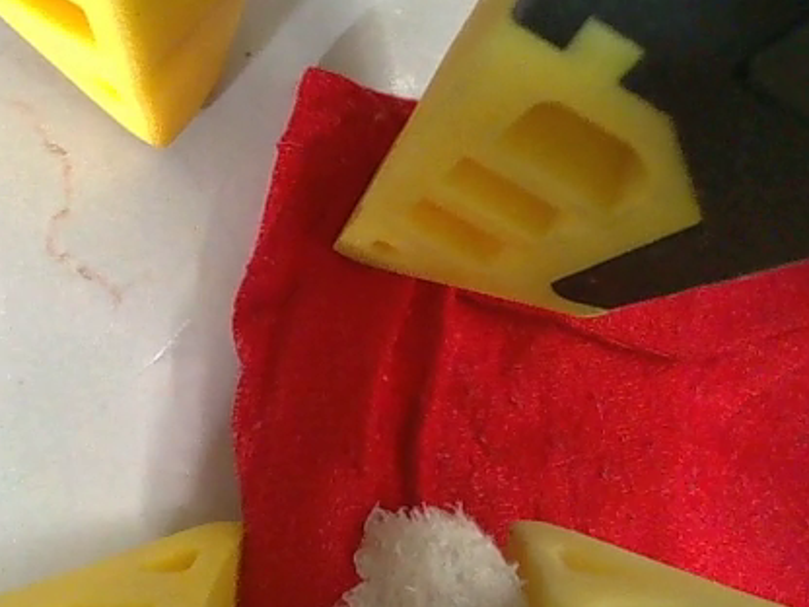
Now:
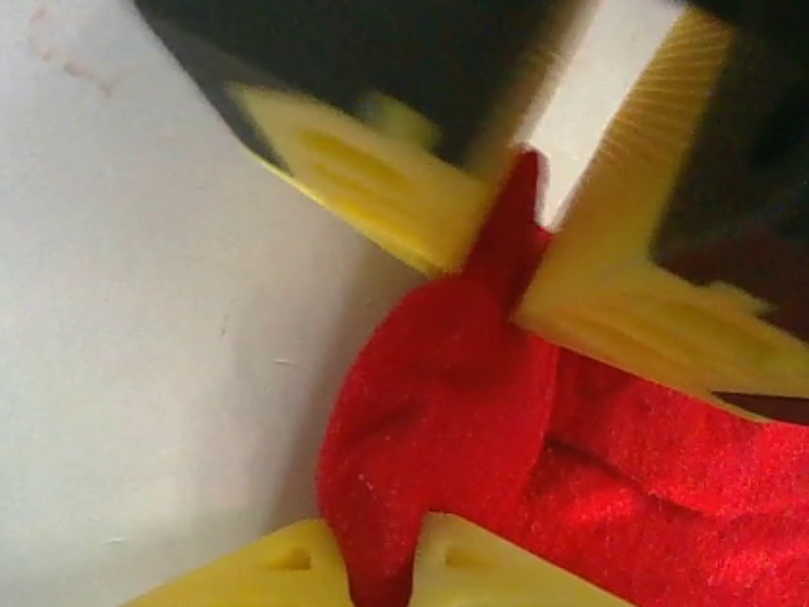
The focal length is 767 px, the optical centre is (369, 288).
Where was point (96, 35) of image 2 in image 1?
[115, 238]
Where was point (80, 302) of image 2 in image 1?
[55, 518]
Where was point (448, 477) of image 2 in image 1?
moved
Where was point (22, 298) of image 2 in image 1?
out of view
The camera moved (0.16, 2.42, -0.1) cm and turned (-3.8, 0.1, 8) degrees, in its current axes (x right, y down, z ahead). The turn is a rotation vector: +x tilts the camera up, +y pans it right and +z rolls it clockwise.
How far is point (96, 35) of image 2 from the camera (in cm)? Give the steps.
In image 1: (115, 238)
Lens distortion: small
Without the rotation = (115, 238) rotated by (3.8, -0.1, -8) degrees = (104, 223)
Shift in y = 223 - 35 = 188 px
Pixels from centre = 223 - 288 = -65 px
Depth = (focal length * move down - pixels from centre * move ahead) / shift = (767 * 2.42 - (-65) * (-0.1)) / 188 = (1856.14 - 6.5) / 188 = 1849.64 / 188 = 9.8 cm
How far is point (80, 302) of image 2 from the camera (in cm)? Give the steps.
In image 1: (55, 518)
Lens distortion: small
Without the rotation = (55, 518) rotated by (3.8, -0.1, -8) degrees = (90, 504)
Shift in y = 504 - 302 = 202 px
Pixels from centre = 504 - 288 = 216 px
Depth = (focal length * move down - pixels from centre * move ahead) / shift = (767 * 2.42 - 216 * (-0.1)) / 202 = (1856.14 - (-21.6)) / 202 = 1877.74 / 202 = 9.3 cm
